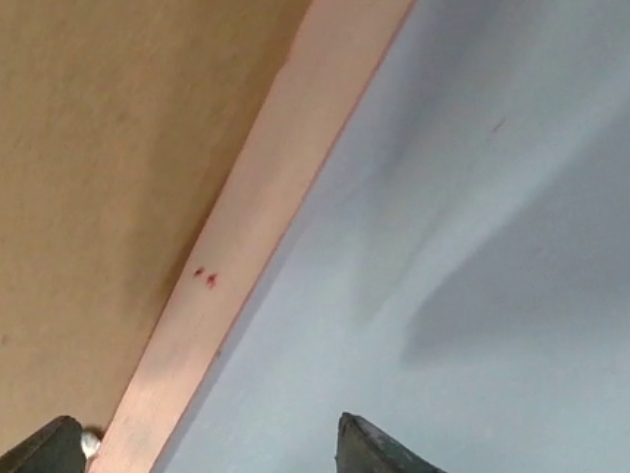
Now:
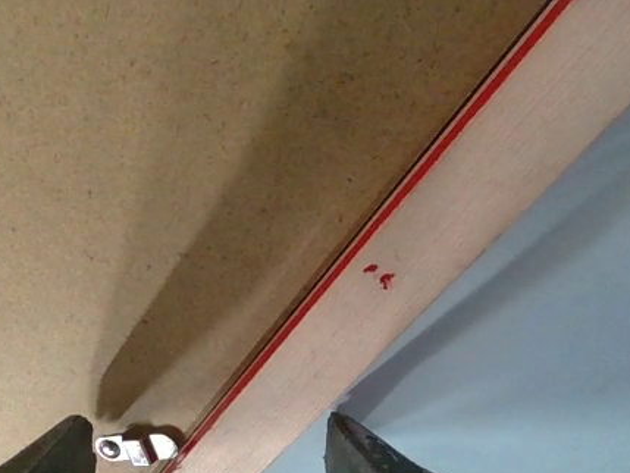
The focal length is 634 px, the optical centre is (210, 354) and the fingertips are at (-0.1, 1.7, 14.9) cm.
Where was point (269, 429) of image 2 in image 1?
[156, 414]
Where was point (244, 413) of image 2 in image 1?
[136, 403]
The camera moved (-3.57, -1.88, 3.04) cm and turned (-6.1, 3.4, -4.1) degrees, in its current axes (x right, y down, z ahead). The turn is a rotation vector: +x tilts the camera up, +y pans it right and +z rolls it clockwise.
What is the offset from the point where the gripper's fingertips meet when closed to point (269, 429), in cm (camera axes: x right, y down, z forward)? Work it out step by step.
Match in image 1: (156, 414)
Lens distortion: small
Without the rotation = (156, 414) rotated by (6.1, -3.4, 4.1) degrees = (116, 341)
Disparity in x = 116 − 269 = -153 px
Pixels from centre = 116 − 210 = -94 px
Depth = (focal length × move right − pixels from centre × move ahead) ÷ disparity = (634 × (-3.57) − (-94) × 3.04) ÷ (-153) = (-2263.38 − (-285.76)) ÷ (-153) = -1977.62 ÷ (-153) = 12.9 cm
Right of the camera = (x − centre x) × depth ÷ focal length = (269 − 210) × 12.9 ÷ 634 = 1.2 cm
Down from the camera = (y − centre y) × depth ÷ focal length = (429 − 354) × 12.9 ÷ 634 = 1.5 cm
Offset = (right, down, depth) − fingertips = (1.2, 1.5, 12.9) − (-0.1, 1.7, 14.9) = (1.3, -0.2, -2.0) cm
Would closing now pinch that exact spot? maybe
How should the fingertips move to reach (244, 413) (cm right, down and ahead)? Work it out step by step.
Match in image 1: (136, 403)
Lens distortion: small
Without the rotation = (136, 403) rotated by (6.1, -3.4, 4.1) degrees = (97, 329)
Disparity in x = 97 − 244 = -147 px
Pixels from centre = 97 − 210 = -113 px
Depth = (focal length × move right − pixels from centre × move ahead) ÷ disparity = (634 × (-3.57) − (-113) × 3.04) ÷ (-147) = (-2263.38 − (-343.52)) ÷ (-147) = -1919.86 ÷ (-147) = 13.1 cm
Right of the camera = (x − centre x) × depth ÷ focal length = (244 − 210) × 13.1 ÷ 634 = 0.7 cm
Down from the camera = (y − centre y) × depth ÷ focal length = (413 − 354) × 13.1 ÷ 634 = 1.2 cm
Offset = (right, down, depth) − fingertips = (0.7, 1.2, 13.1) − (-0.1, 1.7, 14.9) = (0.8, -0.5, -1.8) cm
Would closing now pinch that exact spot? maybe
